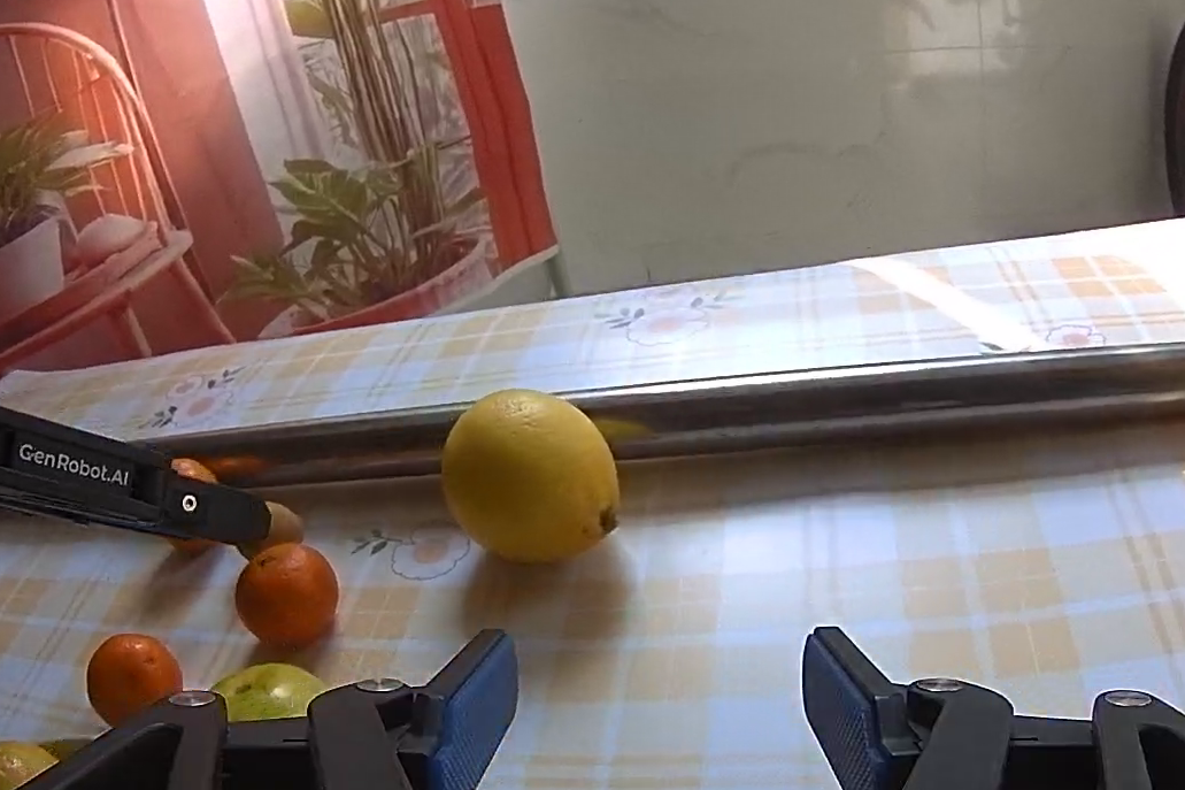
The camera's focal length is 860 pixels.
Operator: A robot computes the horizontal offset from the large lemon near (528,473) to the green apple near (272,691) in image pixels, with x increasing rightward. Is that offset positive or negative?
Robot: negative
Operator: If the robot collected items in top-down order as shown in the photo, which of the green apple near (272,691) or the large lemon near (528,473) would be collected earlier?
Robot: the large lemon
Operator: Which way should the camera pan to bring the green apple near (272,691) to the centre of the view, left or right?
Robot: left
